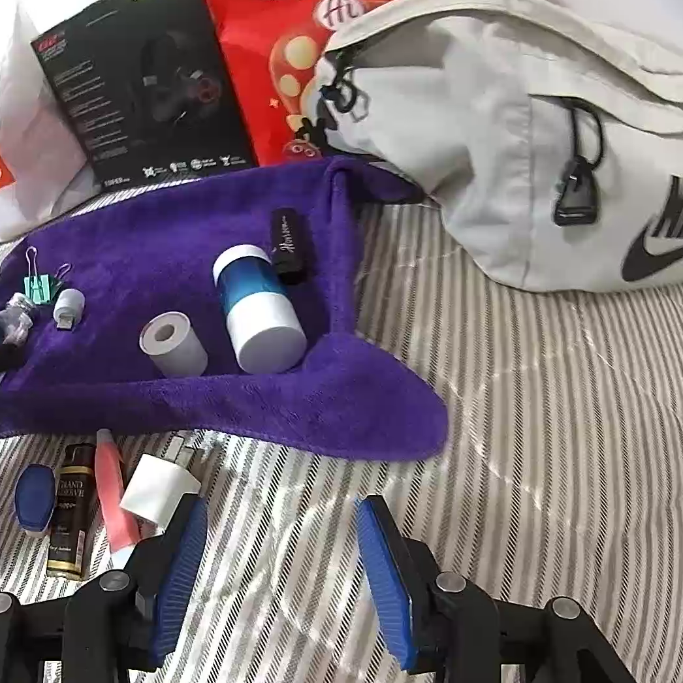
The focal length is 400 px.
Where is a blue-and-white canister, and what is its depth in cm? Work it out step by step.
Pixel: (257, 309)
Edge pixels: (224, 321), (289, 299)
Span in pixels = sqrt((289 - 224)**2 + (321 - 299)**2) = 69 px
Physical span ~ 3.5 cm
Distance from the camera = focal length * physical span / span in pixels = 400 * 3.5 / 69 = 20.3 cm
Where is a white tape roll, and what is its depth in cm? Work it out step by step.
Pixel: (174, 342)
Edge pixels: (151, 360), (196, 336)
Span in pixels = sqrt((196 - 151)**2 + (360 - 336)**2) = 51 px
Physical span ~ 2.7 cm
Distance from the camera = focal length * physical span / span in pixels = 400 * 2.7 / 51 = 21.2 cm
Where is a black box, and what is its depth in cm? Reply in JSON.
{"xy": [138, 82], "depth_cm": 27.7}
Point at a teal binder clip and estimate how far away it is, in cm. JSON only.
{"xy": [38, 284], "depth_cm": 30.2}
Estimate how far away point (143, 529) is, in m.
0.187
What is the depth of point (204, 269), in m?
0.275
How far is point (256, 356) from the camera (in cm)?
19.5
